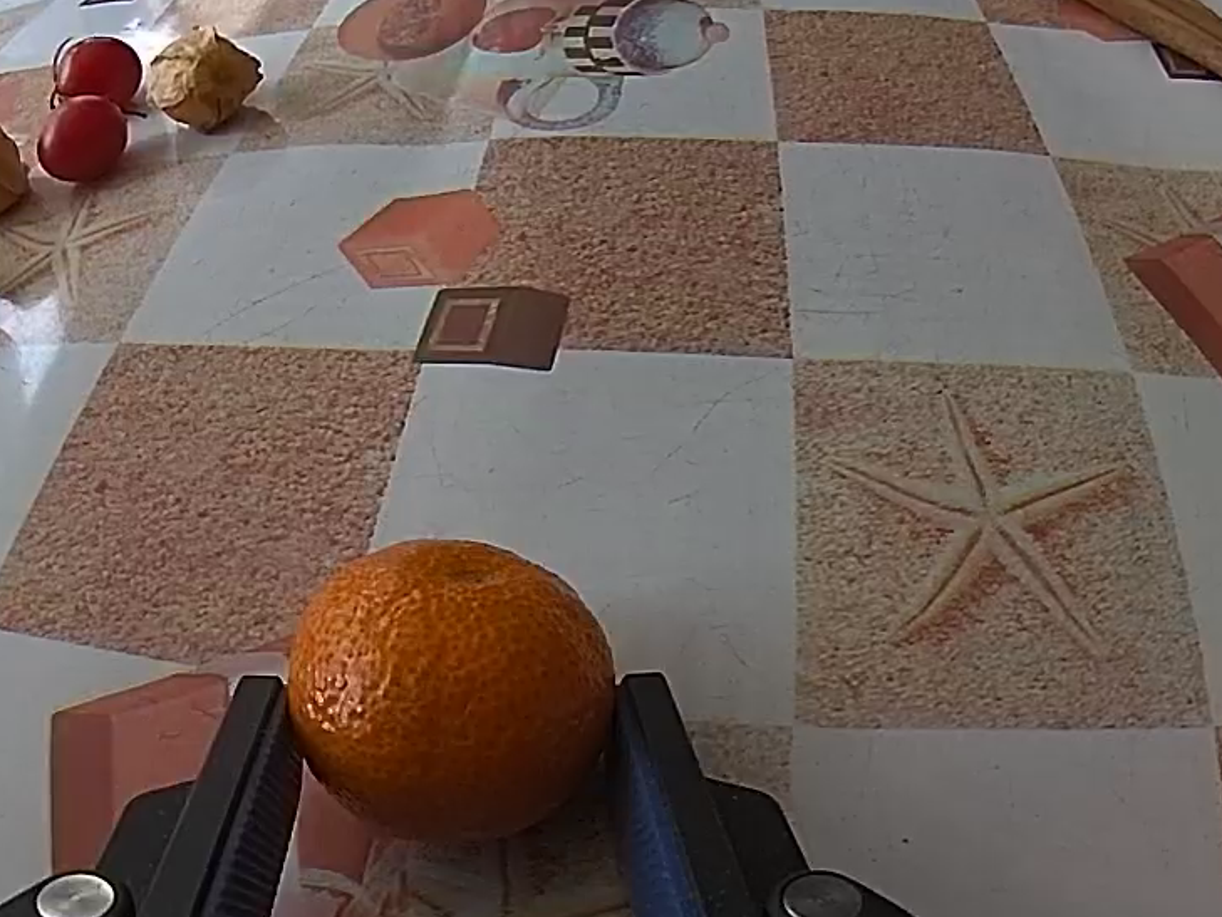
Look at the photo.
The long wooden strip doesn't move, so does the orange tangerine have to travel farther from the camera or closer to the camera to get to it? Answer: Farther.
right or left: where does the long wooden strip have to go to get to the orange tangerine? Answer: Left.
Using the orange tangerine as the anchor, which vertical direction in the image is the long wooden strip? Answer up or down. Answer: Up.
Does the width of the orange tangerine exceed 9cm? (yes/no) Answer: No.
